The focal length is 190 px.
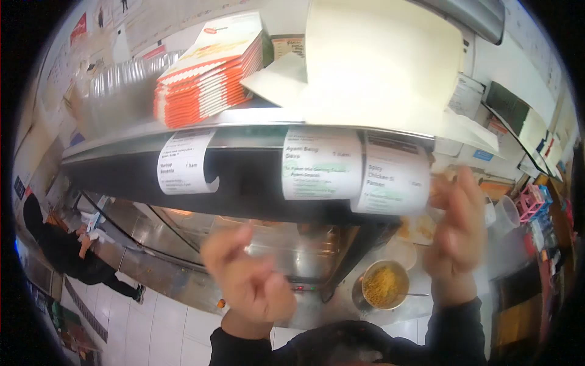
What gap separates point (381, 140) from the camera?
0.136 m

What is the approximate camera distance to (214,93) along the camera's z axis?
0.426 ft

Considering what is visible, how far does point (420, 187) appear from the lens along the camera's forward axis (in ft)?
0.395

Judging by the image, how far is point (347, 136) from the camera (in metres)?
0.137

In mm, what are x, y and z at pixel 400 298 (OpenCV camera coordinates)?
(375, 410, 536)

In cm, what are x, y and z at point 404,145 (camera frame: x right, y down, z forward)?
(8.6, -3.5, 13.3)

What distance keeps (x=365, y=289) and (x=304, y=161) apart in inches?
25.45

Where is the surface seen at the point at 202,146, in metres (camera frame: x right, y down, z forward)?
(-0.079, -0.034, 0.135)

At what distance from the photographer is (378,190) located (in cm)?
12.6

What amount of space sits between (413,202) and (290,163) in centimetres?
9.7

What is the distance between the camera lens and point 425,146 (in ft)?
0.438

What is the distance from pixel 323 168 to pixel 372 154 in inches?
1.48

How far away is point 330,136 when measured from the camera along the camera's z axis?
137 mm

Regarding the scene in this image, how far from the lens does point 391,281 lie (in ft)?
1.879

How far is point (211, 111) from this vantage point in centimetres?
13.2

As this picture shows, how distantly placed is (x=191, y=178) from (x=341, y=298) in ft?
2.187
